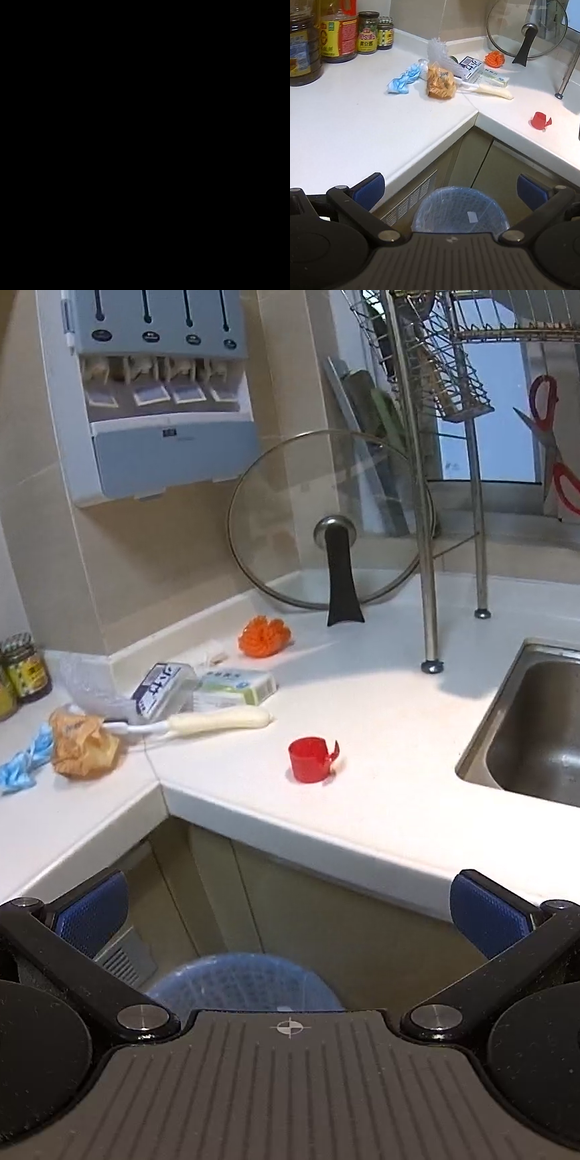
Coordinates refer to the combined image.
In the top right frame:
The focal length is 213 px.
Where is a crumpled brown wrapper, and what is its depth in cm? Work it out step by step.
Position in the image: (441, 83)
Edge pixels: (426, 81), (455, 82)
Apparent span = √((455 − 426)² + (82 − 81)²) = 29 px
Actual span ≈ 5.9 cm
Distance = focal length × actual span / apparent span = 213 × 5.9 / 29 = 43.3 cm
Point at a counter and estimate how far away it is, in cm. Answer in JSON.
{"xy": [342, 119], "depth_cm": 34.3}
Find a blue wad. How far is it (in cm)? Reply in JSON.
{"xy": [404, 79], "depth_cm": 43.3}
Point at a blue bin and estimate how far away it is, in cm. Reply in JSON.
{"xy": [460, 211], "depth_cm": 60.2}
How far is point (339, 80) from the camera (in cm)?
44.3
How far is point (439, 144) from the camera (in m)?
0.350
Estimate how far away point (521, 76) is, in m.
0.695
